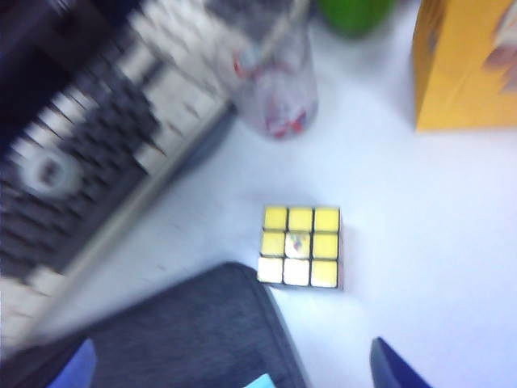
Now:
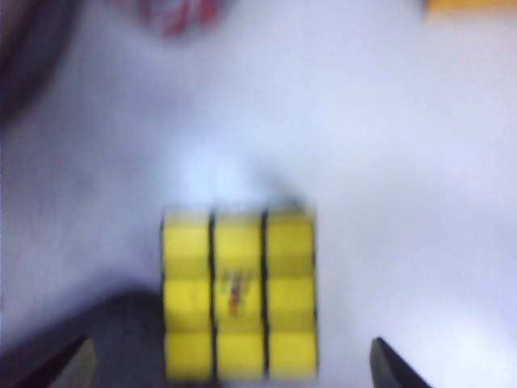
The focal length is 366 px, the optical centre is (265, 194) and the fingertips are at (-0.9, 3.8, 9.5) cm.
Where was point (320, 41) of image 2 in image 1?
[356, 139]
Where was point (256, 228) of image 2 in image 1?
[309, 211]
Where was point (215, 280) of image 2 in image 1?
[288, 233]
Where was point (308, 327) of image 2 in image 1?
[334, 259]
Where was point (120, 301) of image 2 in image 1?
[231, 264]
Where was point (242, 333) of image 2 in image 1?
[299, 259]
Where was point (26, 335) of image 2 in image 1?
[171, 284]
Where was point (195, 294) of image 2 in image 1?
[278, 239]
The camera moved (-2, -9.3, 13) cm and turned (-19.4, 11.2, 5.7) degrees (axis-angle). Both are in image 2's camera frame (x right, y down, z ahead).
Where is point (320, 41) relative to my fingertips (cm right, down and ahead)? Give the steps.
In image 1: (356, 139)
Lens distortion: small
Corrected for the turn = (356, 139) rotated by (19.4, -11.2, -5.7) degrees = (275, -3)
Parallax in x = 275 - 320 = -45 px
Pixels from centre = 275 - 265 = 10 px
Depth = (focal length × move right - pixels from centre × move ahead) / parallax = (366 × (-2) - 10 × 13) / (-45) = (-732 - 130) / (-45) = -862 / (-45) = 19.2 cm
Right of the camera = (x - centre x) × depth / focal length = (320 - 265) × 19.2 / 366 = 2.9 cm
Down from the camera = (y - centre y) × depth / focal length = (41 - 194) × 19.2 / 366 = -8.0 cm
Offset = (right, down, depth) - fingertips = (2.9, -8.0, 19.2) - (-0.9, 3.8, 9.5) = (3.8, -11.8, 9.7) cm
Between the fingers? no
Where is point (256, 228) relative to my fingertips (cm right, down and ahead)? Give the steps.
In image 1: (309, 211)
Lens distortion: small
Corrected for the turn = (309, 211) rotated by (19.4, -11.2, -5.7) degrees = (232, 83)
Parallax in y = 83 - 228 = -145 px
Pixels from centre = 83 - 194 = -111 px
Depth = (focal length × move down - pixels from centre × move ahead) / parallax = (366 × (-9.3) - (-111) × 13) / (-145) = (-3403.8 - (-1443)) / (-145) = -1960.8 / (-145) = 13.5 cm
Right of the camera = (x - centre x) × depth / focal length = (256 - 265) × 13.5 / 366 = -0.3 cm
Down from the camera = (y - centre y) × depth / focal length = (228 - 194) × 13.5 / 366 = 1.3 cm
Offset = (right, down, depth) - fingertips = (-0.3, 1.3, 13.5) - (-0.9, 3.8, 9.5) = (0.6, -2.5, 4.0) cm
Between the fingers? no
